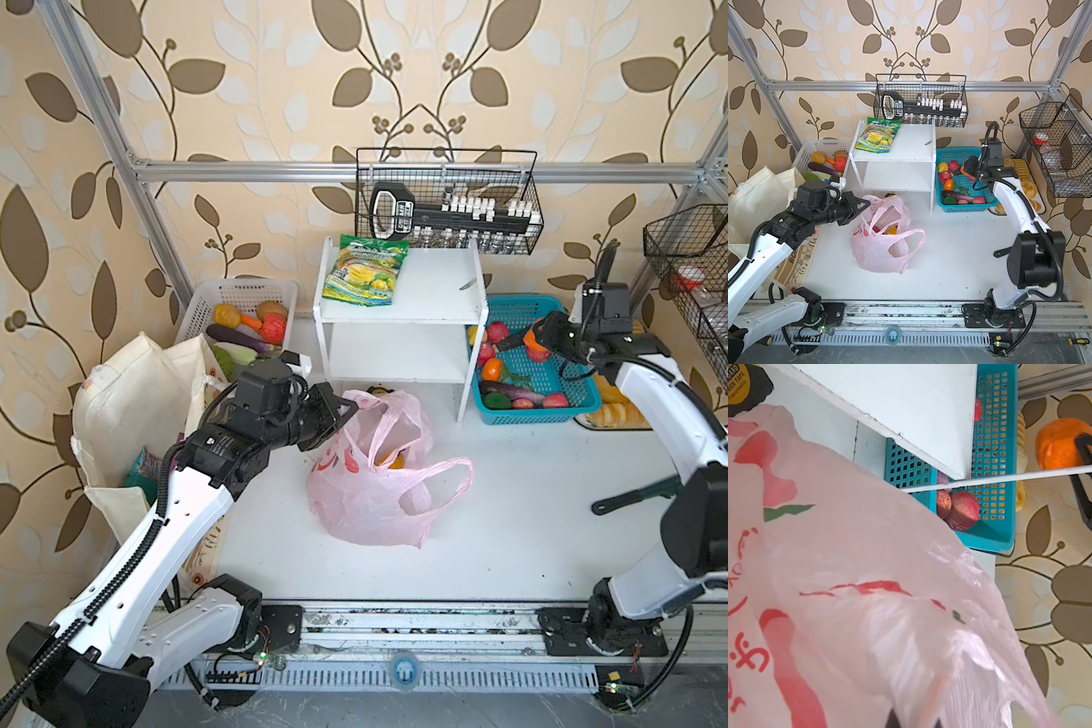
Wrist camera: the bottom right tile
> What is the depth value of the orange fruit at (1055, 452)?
approx. 42.0 centimeters
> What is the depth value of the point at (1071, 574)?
approx. 76.3 centimeters
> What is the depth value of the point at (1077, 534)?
approx. 76.4 centimeters
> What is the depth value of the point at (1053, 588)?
approx. 78.4 centimeters
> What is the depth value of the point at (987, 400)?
approx. 63.2 centimeters
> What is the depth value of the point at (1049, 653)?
approx. 77.2 centimeters
